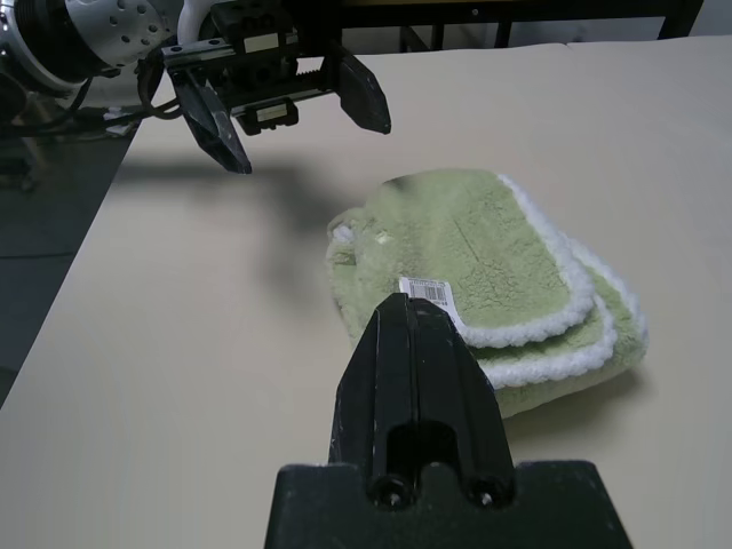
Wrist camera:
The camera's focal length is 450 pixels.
[request] What's the depth to the surface at (546, 237)? Tell me briefly.
[reply] About 9.0 inches from the camera.
[request] the surface at (261, 63) further than 4.3 inches from cam
[reply] yes
[request] Which is further into the scene, the surface at (363, 397) or the surface at (395, 63)? Tell me briefly.
[reply] The surface at (395, 63) is the more distant one.
[request] Give an estimate of the distance between the surface at (395, 63) and the surface at (121, 243). Tell me briefly.
[reply] Around 17.7 inches.
[request] Figure out whether the surface at (220, 239) or the surface at (460, 247) is nearer the camera. Tell me briefly.
[reply] It looks like the surface at (460, 247) is nearer.
[request] From the surface at (220, 239), how far is the surface at (363, 397)? Tell me briefly.
[reply] Straight line: 9.9 inches.
